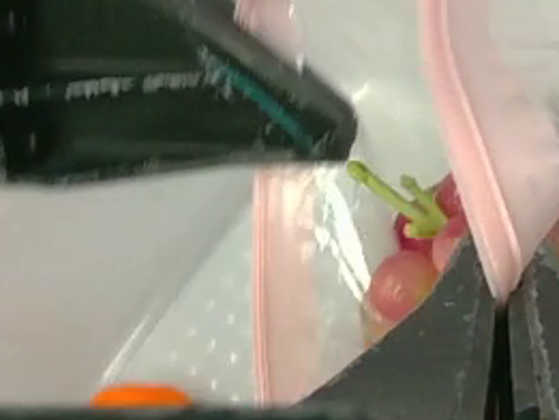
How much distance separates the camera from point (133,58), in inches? 8.7
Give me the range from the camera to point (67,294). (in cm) 55.9
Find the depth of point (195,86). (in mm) 224
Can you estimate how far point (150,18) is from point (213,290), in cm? 38.2
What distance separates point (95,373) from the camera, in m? 0.559
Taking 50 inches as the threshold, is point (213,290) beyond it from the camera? no
